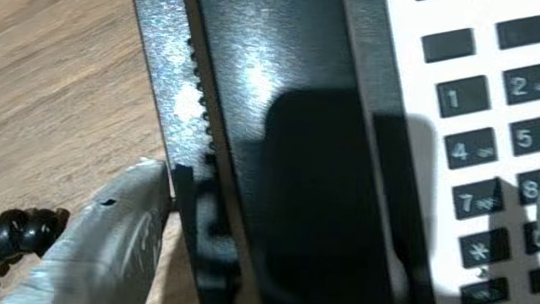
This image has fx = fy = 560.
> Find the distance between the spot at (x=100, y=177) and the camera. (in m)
0.193 metres
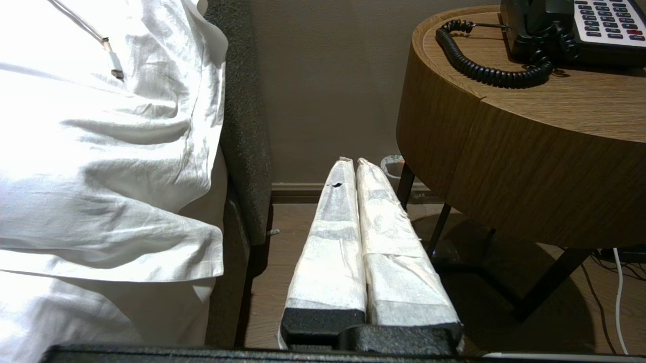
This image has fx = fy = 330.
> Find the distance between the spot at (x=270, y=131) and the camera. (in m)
0.879 metres
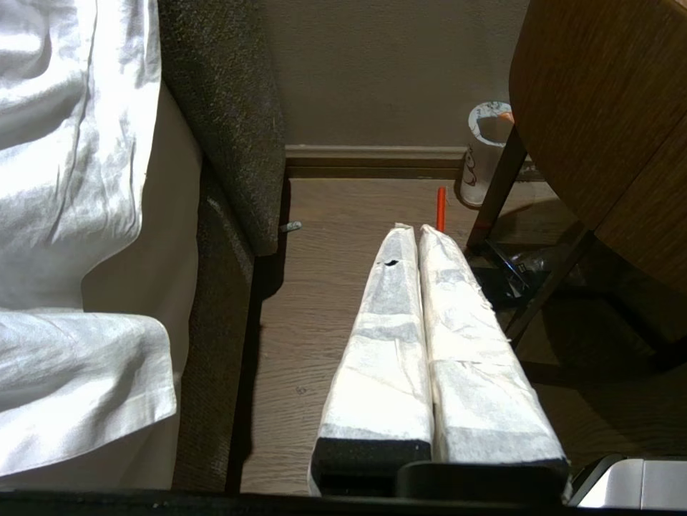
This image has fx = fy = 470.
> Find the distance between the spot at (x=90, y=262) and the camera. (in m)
0.250 metres
